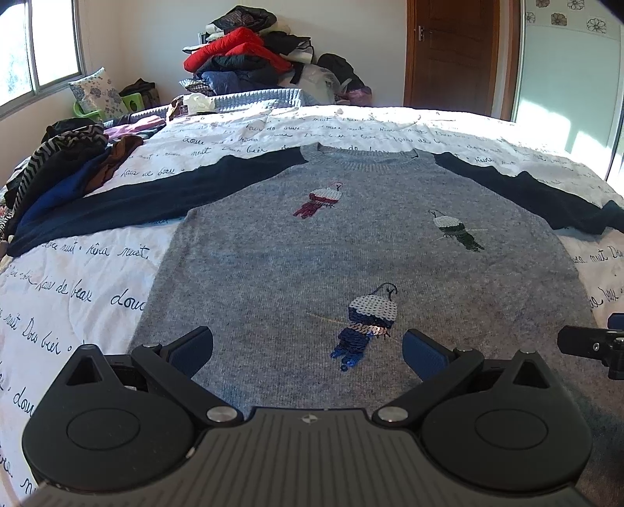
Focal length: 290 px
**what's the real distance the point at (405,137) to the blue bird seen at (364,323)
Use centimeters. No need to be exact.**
Just about 44 centimeters.

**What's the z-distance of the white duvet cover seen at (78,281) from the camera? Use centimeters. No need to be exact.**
The white duvet cover seen at (78,281) sits about 24 centimeters away.

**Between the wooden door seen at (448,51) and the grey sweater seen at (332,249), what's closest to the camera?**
The grey sweater, I think.

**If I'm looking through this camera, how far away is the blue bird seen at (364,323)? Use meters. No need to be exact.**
I'd estimate 0.20 meters.

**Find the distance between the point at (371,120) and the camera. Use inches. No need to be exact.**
It's 23 inches away.

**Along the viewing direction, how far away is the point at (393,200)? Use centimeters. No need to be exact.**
32 centimeters.

